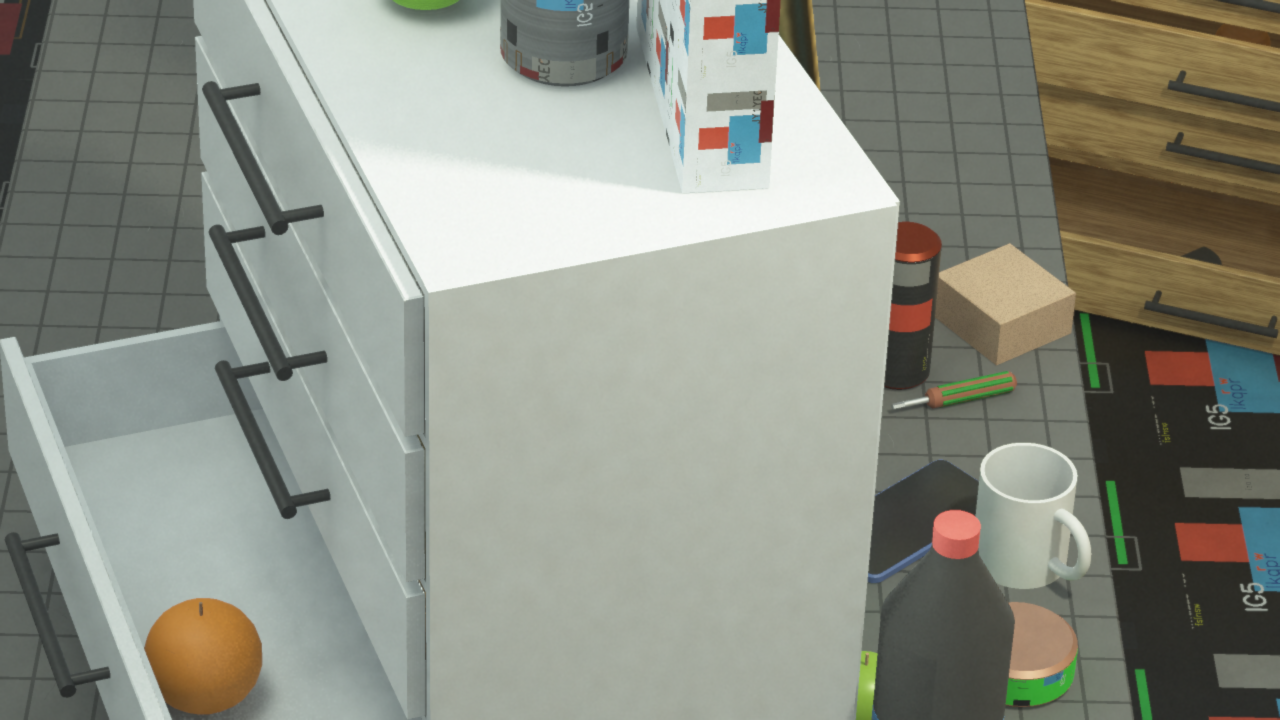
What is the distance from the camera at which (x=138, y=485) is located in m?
2.80

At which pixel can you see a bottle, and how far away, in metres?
(945,634), 2.502 metres

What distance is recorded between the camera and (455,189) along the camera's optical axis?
7.607 ft

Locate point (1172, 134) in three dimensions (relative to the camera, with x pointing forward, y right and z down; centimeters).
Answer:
(454.9, 62.6, -26.5)

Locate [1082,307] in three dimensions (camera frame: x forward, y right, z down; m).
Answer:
(4.728, 0.541, -0.064)

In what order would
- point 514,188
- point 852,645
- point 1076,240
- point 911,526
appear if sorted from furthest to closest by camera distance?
point 1076,240
point 911,526
point 852,645
point 514,188

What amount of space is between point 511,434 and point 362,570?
0.21 m

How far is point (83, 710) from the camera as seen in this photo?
109.72 inches

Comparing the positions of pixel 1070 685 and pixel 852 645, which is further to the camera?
pixel 1070 685

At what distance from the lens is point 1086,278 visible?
15.424 feet

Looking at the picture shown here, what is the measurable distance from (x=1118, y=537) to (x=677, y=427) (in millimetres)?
2108

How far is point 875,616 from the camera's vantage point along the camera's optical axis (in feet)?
9.50

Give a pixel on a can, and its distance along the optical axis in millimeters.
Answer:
(912, 306), 3067 millimeters

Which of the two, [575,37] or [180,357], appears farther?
[180,357]

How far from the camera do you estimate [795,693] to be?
2533 millimetres

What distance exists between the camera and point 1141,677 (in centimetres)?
420.6

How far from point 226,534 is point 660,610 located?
1.438ft

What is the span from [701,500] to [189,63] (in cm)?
121.6

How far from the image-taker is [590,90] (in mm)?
2410
